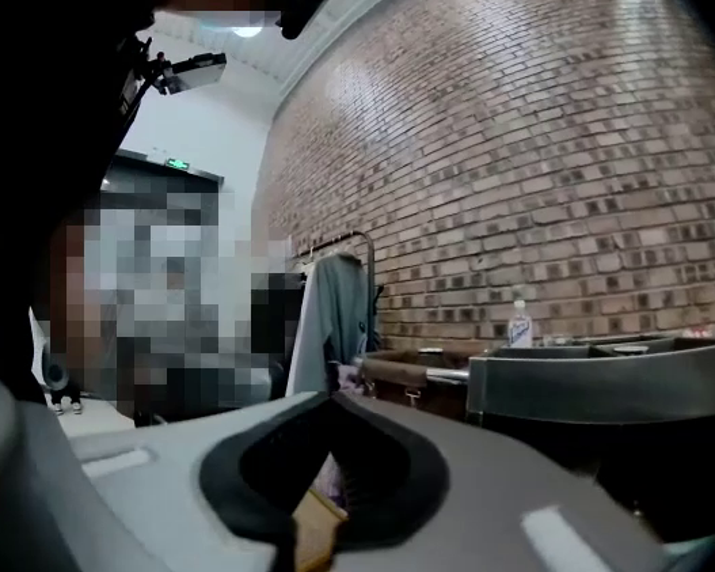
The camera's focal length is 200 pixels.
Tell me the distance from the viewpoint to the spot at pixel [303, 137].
About 198 centimeters.

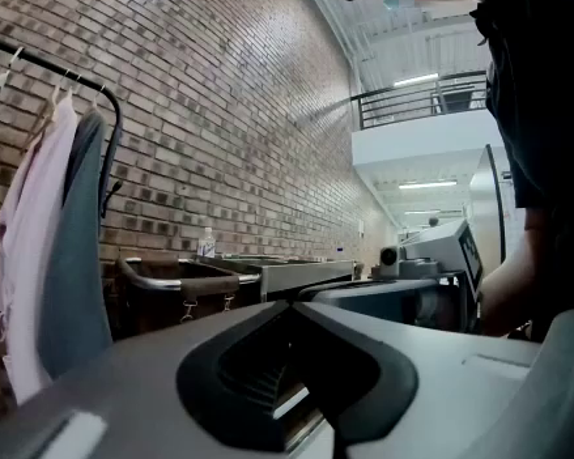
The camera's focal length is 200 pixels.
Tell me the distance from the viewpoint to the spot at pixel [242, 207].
About 112 centimeters.

